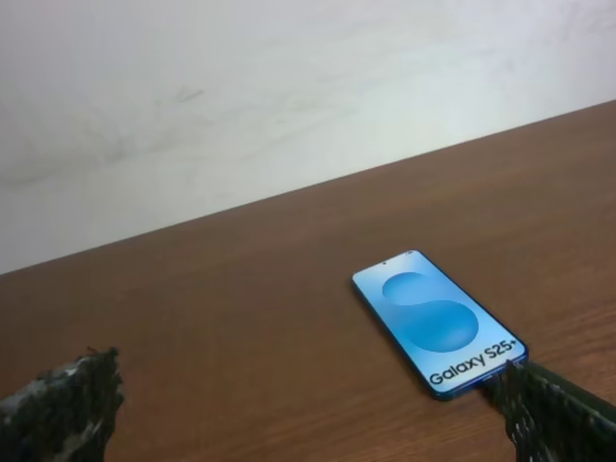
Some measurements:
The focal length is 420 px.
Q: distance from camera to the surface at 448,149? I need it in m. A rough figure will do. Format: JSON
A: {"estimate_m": 0.63}
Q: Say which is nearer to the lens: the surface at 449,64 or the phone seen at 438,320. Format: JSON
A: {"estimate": "phone seen at 438,320"}
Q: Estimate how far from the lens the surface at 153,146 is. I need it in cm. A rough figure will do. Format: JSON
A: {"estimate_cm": 57}
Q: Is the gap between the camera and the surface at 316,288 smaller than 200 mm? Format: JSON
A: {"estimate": false}
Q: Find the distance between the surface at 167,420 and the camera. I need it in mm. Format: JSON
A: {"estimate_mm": 317}
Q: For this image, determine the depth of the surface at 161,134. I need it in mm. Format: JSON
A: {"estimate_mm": 569}
